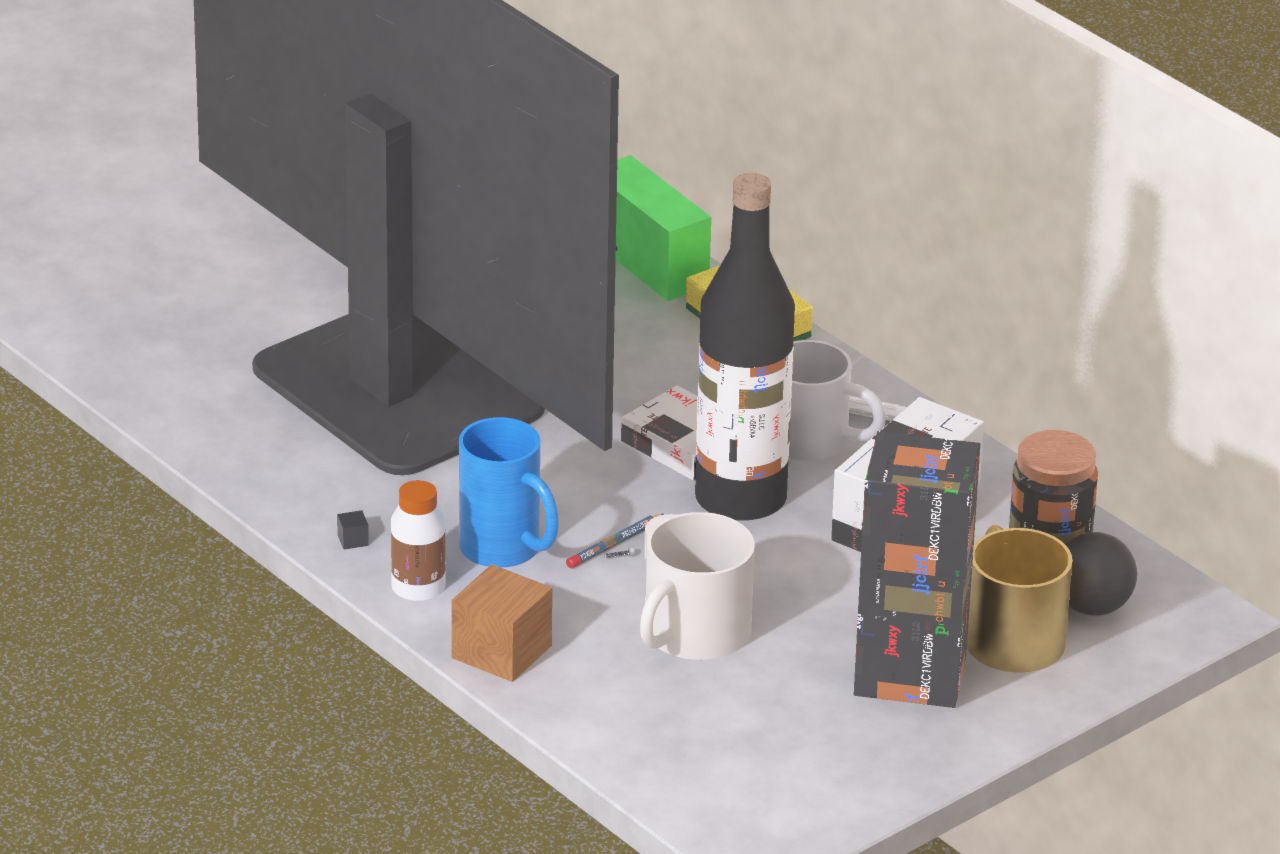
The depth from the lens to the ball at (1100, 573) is 408 cm.
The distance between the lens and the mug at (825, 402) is 427 cm.
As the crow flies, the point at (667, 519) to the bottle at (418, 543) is 20 cm.
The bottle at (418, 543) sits 409 cm from the camera.
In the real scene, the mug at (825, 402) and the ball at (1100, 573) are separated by 31 cm, point to point.
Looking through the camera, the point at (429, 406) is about 433 cm away.
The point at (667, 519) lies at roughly 408 cm from the camera.
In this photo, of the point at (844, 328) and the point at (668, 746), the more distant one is the point at (844, 328).
